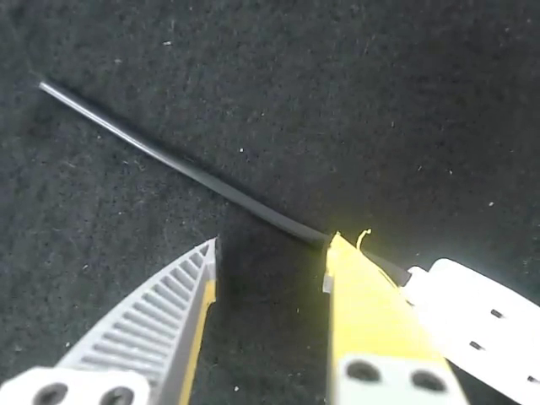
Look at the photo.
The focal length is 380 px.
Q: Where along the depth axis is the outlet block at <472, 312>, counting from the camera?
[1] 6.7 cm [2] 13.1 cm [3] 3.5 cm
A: 2
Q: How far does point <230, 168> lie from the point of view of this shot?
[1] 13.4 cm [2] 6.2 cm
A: 1
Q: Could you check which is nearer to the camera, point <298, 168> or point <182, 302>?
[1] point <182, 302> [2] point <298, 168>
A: 1
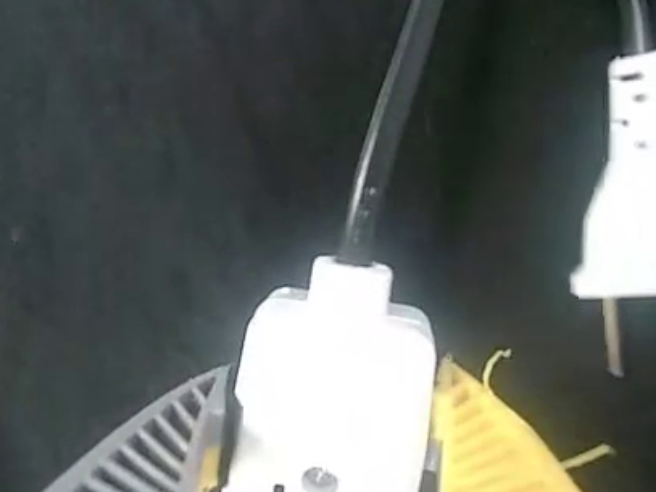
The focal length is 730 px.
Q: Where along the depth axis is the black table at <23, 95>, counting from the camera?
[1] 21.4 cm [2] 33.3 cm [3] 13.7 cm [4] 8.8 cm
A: 3
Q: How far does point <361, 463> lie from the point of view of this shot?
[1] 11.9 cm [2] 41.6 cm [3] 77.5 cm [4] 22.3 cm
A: 1
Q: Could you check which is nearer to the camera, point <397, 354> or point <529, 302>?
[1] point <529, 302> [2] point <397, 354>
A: 2
